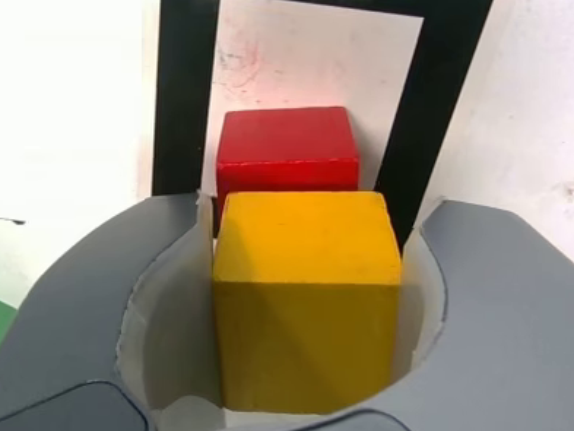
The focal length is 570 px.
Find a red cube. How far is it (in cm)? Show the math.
Position in the image: (270, 149)
Edge pixels: (216, 164), (353, 140)
Apparent span = sqrt((353 - 216)^2 + (164 - 140)^2) = 139 px
True span: about 4.0 cm
Depth = focal length * true span / apparent span = 570 * 4.0 / 139 = 16.4 cm
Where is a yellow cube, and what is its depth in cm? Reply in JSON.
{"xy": [307, 262], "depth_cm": 12.3}
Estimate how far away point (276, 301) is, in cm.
12.0
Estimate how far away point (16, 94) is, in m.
0.195
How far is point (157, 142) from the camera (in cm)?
20.0
